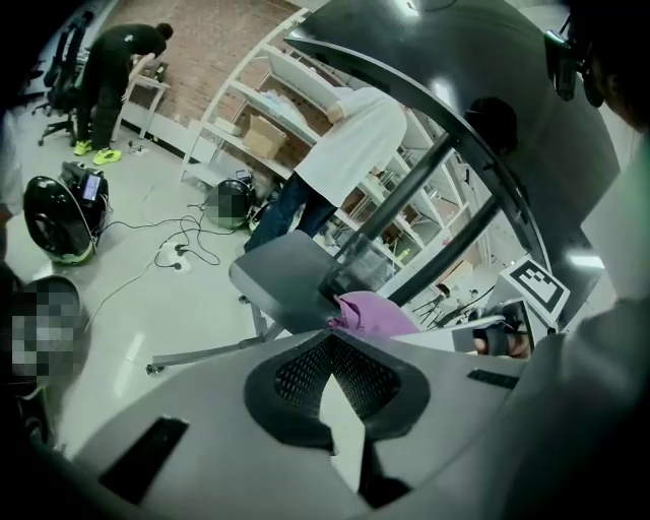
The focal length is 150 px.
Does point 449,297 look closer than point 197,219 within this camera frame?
No

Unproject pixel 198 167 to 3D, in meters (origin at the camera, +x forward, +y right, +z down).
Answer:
(1.137, -1.273, -0.891)

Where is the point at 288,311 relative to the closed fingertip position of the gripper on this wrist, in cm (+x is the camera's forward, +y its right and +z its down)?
(7.3, -5.5, 1.6)

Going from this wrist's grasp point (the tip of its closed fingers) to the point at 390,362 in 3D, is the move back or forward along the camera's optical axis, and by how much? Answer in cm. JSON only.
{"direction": "back", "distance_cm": 5.1}

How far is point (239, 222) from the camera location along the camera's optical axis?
1120 millimetres

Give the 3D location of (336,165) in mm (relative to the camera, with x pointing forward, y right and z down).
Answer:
(692, 52, -451)

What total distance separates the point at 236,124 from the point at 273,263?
218.3 cm

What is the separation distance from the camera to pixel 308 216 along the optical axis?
0.941 metres

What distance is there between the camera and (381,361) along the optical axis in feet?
0.199

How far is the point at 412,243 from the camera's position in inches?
90.18

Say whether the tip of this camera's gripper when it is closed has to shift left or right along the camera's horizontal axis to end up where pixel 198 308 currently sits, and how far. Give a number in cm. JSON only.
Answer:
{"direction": "left", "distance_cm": 61.3}

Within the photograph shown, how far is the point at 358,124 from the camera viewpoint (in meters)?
0.602

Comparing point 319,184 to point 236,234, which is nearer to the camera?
point 319,184

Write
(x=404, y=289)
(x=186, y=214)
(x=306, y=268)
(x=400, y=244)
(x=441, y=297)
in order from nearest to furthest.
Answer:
1. (x=306, y=268)
2. (x=404, y=289)
3. (x=186, y=214)
4. (x=400, y=244)
5. (x=441, y=297)

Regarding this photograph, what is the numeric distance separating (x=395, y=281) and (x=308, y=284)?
2505mm

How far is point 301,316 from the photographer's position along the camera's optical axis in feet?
0.612

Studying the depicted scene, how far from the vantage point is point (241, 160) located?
5.294 ft

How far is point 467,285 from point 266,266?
5468 mm

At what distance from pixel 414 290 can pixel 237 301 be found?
0.849 meters

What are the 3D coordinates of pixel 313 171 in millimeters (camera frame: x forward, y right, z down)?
(705, -64, -424)

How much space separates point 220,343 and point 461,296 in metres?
5.423

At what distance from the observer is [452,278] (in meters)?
3.576

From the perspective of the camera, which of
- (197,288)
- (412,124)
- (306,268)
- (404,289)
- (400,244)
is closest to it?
(306,268)

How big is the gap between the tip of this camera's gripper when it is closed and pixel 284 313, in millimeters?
96

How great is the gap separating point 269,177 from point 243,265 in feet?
6.141

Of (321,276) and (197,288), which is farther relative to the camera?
(197,288)

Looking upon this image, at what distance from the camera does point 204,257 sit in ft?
2.626
